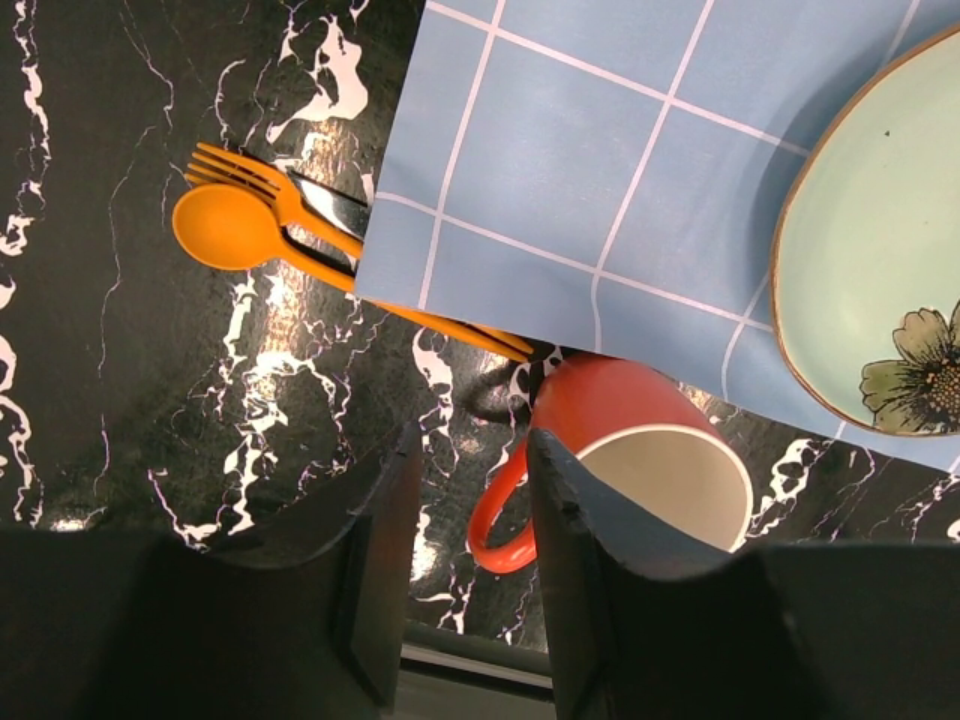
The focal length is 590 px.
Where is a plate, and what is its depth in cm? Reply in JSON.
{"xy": [864, 270], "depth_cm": 29.1}
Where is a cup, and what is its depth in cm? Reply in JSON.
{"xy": [618, 413], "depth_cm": 21.8}
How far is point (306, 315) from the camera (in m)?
0.29
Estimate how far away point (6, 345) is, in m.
0.29
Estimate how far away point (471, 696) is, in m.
0.40
